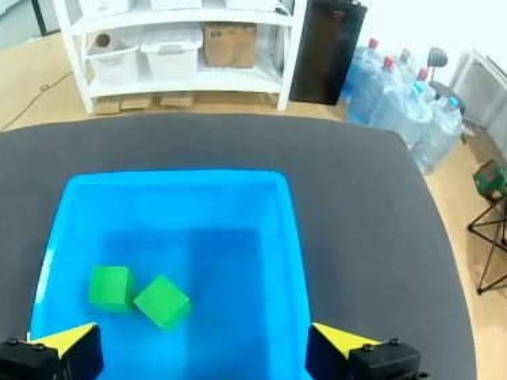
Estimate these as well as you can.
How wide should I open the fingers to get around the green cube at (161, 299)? About 3.3 cm.
